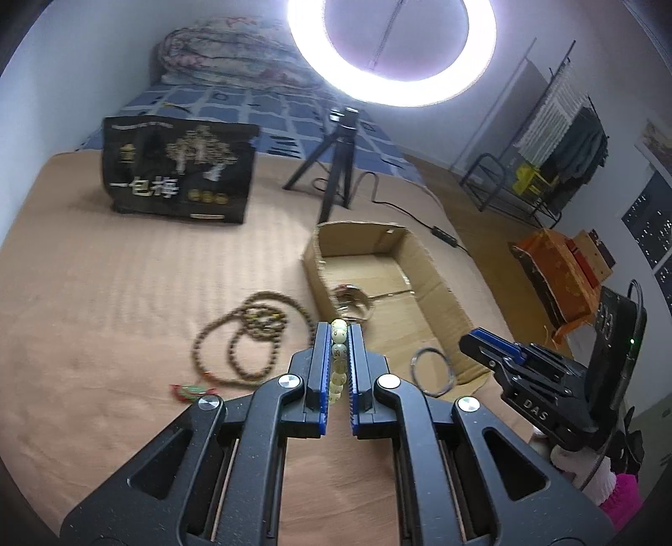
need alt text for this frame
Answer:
Black gripper jaws holding a string of pale beads over a brown-covered table with a cardboard box.
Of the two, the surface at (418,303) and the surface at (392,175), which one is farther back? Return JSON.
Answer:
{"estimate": "surface at (392,175)"}
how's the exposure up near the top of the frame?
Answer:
Ring light is blown out
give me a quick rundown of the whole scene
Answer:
A gripper holds pale beads above a table covered in brown material, with a beaded strand, an open cardboard box with ring-shaped items, and a black printed bag on it. A lit ring light on a tripod stands toward the back, with a bed behind the table. A second gripper-like device marked DAS is on the right, and clothes hang on a rack in the background.
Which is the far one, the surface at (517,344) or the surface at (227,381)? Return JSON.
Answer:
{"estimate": "surface at (227,381)"}
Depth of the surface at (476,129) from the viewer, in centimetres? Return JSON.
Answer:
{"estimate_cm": 171.6}
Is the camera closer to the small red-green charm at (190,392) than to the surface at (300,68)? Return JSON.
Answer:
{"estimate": true}
